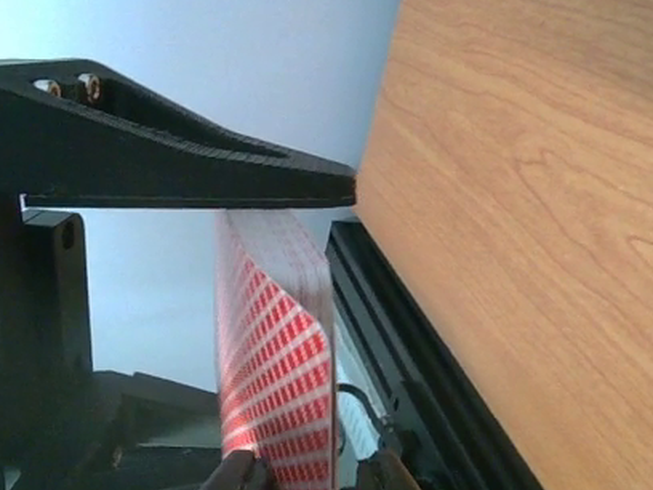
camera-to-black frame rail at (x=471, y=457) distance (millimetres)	355
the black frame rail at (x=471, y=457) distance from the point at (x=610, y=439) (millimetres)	117
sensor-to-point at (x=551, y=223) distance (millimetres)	292
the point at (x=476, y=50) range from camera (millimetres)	359
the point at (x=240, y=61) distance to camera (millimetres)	506
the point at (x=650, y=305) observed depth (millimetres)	236
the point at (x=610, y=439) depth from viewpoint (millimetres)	252
